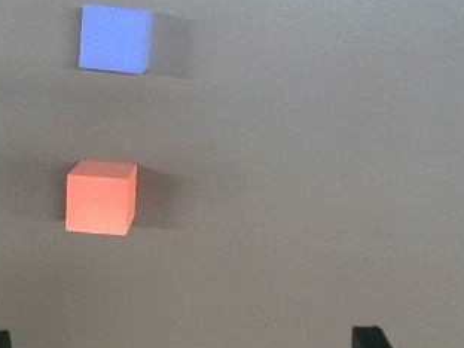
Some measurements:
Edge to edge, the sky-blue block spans 6.6 cm.
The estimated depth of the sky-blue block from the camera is 54.4 cm.
